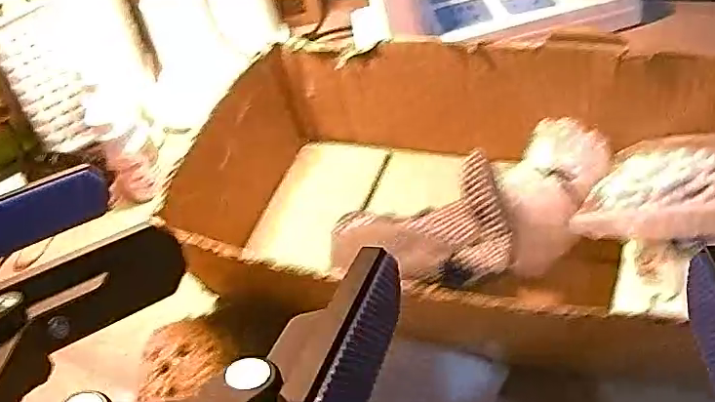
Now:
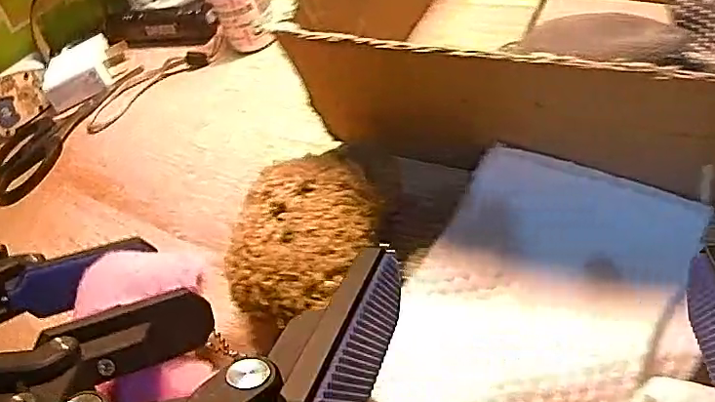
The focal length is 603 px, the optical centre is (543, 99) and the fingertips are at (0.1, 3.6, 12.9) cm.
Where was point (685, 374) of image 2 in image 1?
out of view
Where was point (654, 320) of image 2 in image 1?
out of view
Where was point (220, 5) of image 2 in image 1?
[115, 163]
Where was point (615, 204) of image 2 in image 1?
[425, 365]
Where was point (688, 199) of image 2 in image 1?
[485, 361]
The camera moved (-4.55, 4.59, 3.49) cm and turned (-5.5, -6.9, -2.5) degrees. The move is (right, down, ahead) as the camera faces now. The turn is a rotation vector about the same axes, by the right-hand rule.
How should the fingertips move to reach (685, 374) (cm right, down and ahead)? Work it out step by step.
In image 1: out of view, so can't triangulate
Estimated depth ≈ 14.5 cm
Right of the camera ≈ 3.8 cm
Down from the camera ≈ 7.3 cm
Offset = (right, down, depth) − fingertips = (3.8, 7.3, 14.5) − (0.1, 3.6, 12.9) = (3.7, 3.7, 1.6) cm
Would closing now pinch that exact spot? no
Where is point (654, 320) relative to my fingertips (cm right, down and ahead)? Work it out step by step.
In image 1: out of view, so can't triangulate
Estimated depth ≈ 15.3 cm
Right of the camera ≈ 3.0 cm
Down from the camera ≈ 6.0 cm
Offset = (right, down, depth) − fingertips = (3.0, 6.0, 15.3) − (0.1, 3.6, 12.9) = (2.9, 2.4, 2.4) cm
Would closing now pinch that exact spot? no
